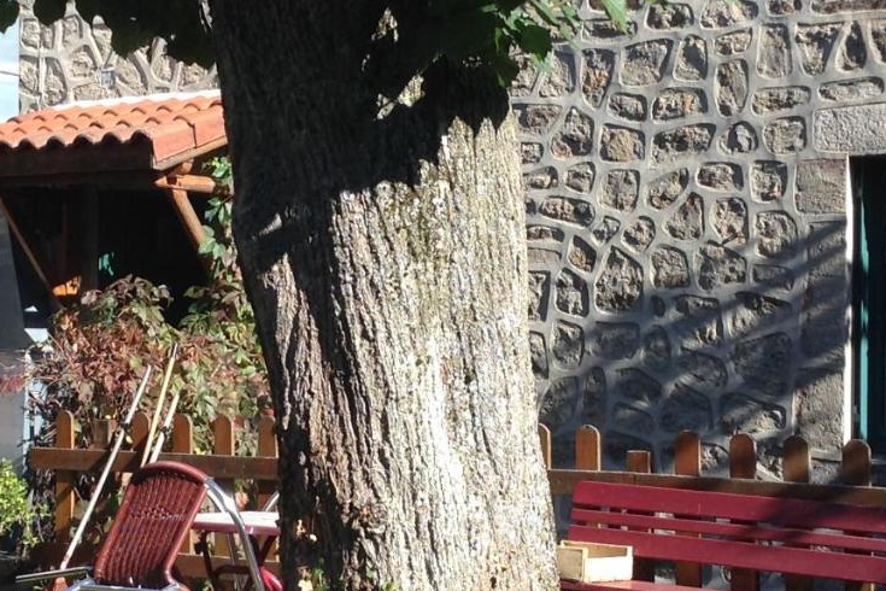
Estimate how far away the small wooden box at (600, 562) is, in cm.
655.5
